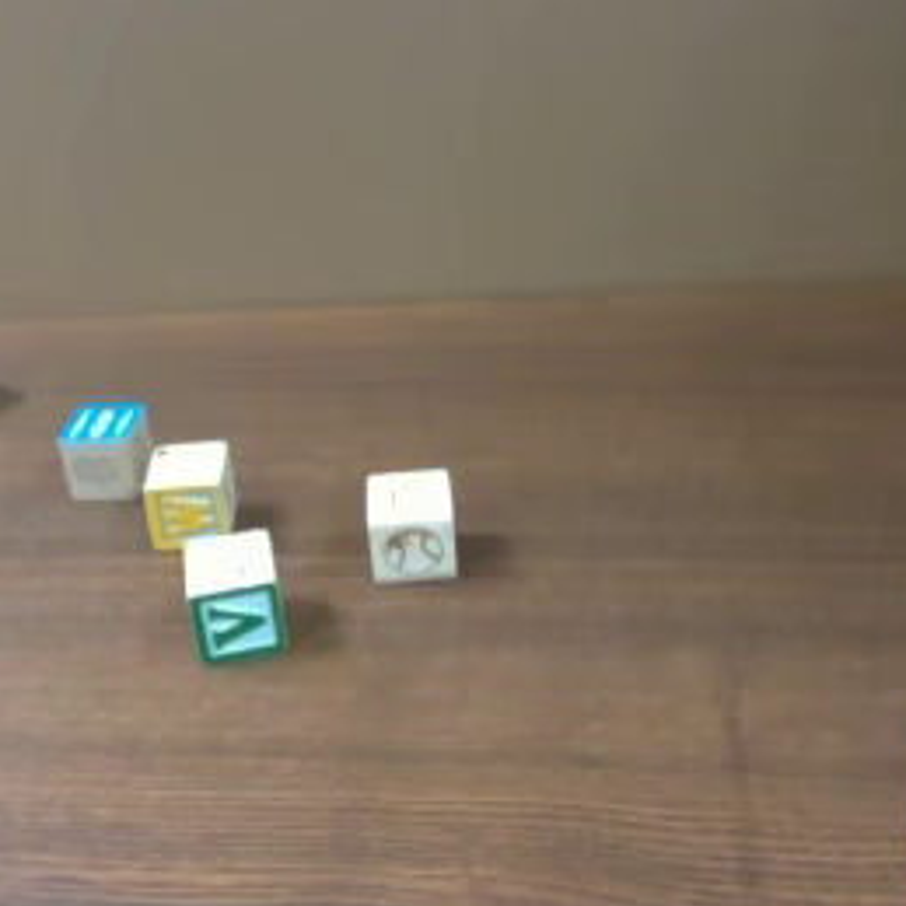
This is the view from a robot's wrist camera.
If the green-faced cube at pixel [232, 596] is the target, which direction of camera turn would correct the aim, right or left? Answer: Left.
Sliding the camera sideways to centre the green-faced cube at pixel [232, 596], which way should it move, left or right? Answer: Left.
